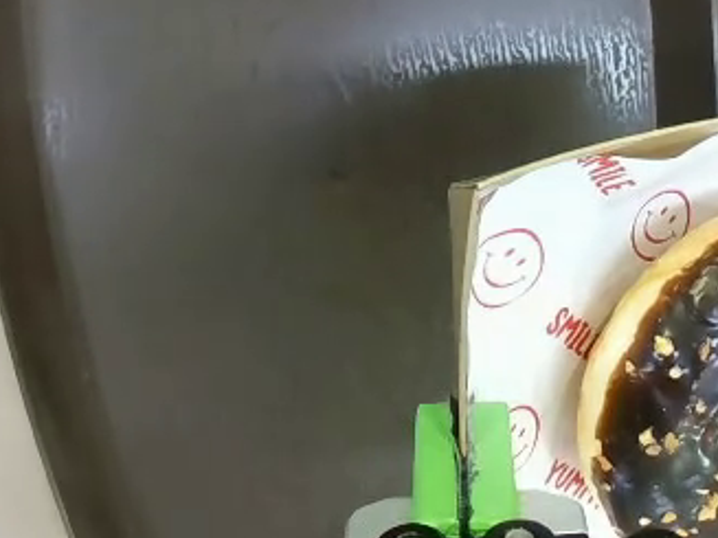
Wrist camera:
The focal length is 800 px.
* **camera range to the surface at (273, 88) (centimeters):** 29.7
* **lens-to-surface at (422, 367) distance (centimeters):** 32.6
* **measured depth of the surface at (350, 501) (centimeters):** 34.7
* **closer: the surface at (284, 146) or the surface at (490, 424):** surface at (490, 424)
